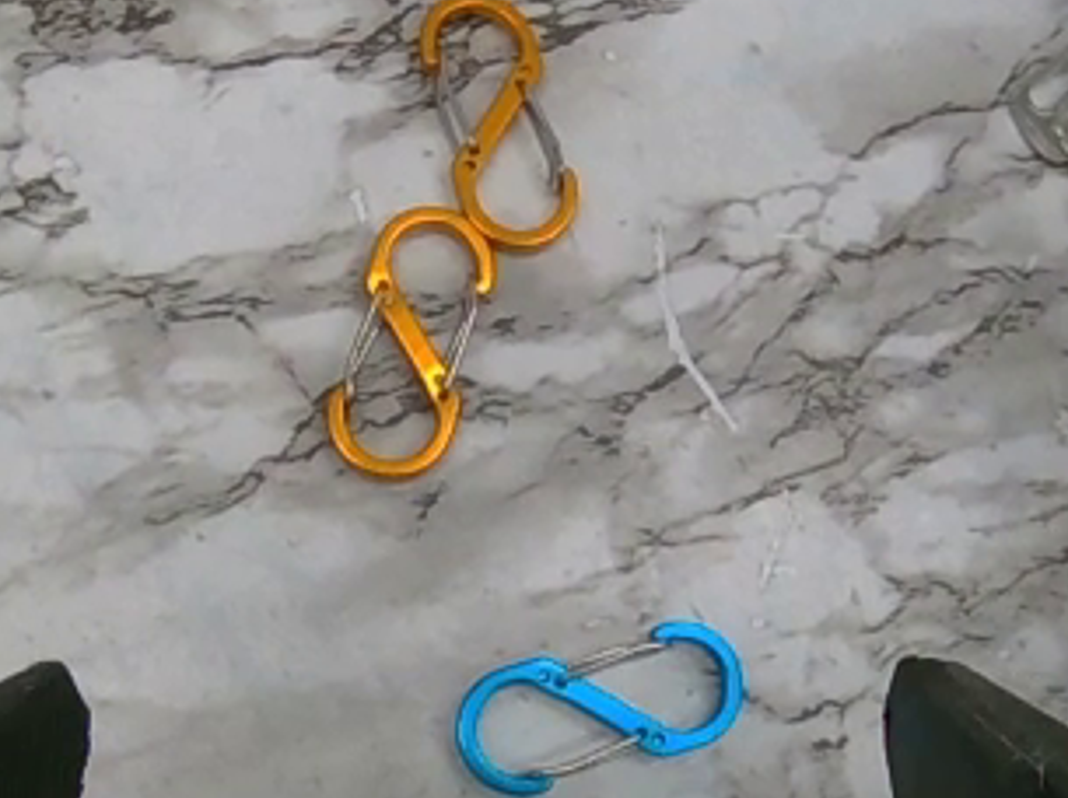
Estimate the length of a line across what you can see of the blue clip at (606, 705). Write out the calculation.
True span ~ 5.2 cm
Edges: (459, 748), (742, 667)
Span in pixels = sqrt((742 - 459)**2 + (748 - 667)**2) = 294 px
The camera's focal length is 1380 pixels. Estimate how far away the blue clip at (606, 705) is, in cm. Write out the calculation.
Distance from the camera = focal length * true span / span in pixels = 1380 * 5.2 / 294 = 24.4 cm
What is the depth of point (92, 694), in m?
0.228
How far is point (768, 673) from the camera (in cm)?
25.1
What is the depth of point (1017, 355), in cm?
27.2
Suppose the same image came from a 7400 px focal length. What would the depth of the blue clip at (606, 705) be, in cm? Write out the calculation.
Distance from the camera = focal length * true span / span in pixels = 7400 * 5.2 / 294 = 130.9 cm
